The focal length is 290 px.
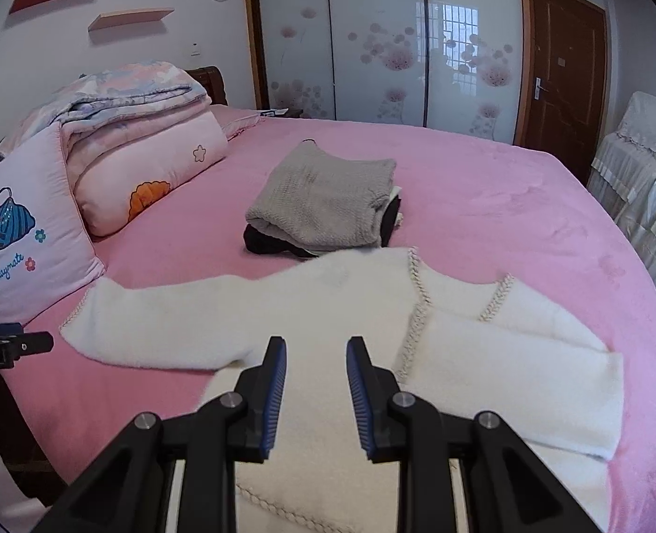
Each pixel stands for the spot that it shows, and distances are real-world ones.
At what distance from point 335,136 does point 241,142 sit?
44.1 cm

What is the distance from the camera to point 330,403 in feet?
0.95

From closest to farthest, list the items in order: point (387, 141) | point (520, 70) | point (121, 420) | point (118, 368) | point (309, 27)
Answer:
1. point (121, 420)
2. point (118, 368)
3. point (387, 141)
4. point (520, 70)
5. point (309, 27)

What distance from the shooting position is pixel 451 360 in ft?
1.06

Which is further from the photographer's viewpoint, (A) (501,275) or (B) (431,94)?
(B) (431,94)

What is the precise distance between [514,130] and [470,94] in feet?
1.36

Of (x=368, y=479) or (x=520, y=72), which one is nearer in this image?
(x=368, y=479)

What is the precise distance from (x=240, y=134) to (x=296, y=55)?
1139mm

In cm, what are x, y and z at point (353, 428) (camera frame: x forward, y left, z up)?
(26.6, -2.8, -16.9)

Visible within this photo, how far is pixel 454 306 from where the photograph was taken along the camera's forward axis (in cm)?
39.9

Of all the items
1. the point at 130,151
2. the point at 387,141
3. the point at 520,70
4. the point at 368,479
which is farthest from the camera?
the point at 520,70

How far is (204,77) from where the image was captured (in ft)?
4.62

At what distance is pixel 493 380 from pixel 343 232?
32.0 cm

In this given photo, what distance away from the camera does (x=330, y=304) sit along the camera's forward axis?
1.312 ft

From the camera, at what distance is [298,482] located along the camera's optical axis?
0.22 m

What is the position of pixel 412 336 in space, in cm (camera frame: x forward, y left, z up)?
(35.5, -11.0, -9.0)

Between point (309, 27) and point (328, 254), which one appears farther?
point (309, 27)

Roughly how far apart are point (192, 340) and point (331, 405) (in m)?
0.21

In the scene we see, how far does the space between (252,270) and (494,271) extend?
17.34 inches

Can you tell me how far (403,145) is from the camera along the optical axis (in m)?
1.07

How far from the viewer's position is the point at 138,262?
0.52m

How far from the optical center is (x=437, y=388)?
0.968 ft

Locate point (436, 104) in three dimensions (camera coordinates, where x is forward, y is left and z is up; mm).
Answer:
(1731, -796, 1170)
